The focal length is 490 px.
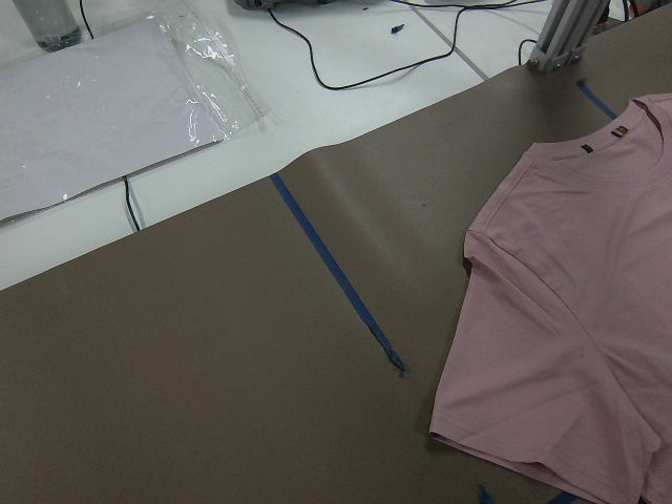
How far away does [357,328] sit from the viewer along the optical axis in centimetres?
45.0

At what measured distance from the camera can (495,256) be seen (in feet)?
1.591

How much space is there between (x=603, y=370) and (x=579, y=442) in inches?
2.79

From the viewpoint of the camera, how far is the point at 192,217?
506 millimetres

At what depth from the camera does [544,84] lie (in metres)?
0.614

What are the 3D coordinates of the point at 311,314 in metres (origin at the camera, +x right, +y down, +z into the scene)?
(-0.024, 0.056, 0.456)

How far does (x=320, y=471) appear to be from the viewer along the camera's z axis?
39.0cm

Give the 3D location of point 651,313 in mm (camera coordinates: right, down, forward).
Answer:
(298, 56, 461)

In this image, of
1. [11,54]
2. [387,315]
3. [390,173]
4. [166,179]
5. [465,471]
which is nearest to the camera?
[465,471]

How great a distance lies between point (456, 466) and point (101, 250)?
1.261 feet

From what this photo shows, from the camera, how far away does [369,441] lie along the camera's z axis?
0.402 m

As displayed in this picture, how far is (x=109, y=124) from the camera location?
27.48 inches

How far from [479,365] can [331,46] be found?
59.1 cm

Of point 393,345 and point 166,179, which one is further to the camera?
point 166,179

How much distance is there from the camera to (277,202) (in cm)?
51.7

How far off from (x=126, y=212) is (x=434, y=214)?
1.286ft

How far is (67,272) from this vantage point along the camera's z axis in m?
0.472

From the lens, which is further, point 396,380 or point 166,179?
point 166,179

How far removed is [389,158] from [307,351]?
9.51 inches

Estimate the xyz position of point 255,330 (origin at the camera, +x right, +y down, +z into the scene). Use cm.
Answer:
(-7.4, 6.9, 44.7)

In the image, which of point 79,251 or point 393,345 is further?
point 79,251

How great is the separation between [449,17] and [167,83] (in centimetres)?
48.8

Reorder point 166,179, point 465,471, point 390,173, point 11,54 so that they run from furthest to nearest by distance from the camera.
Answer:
point 11,54, point 166,179, point 390,173, point 465,471
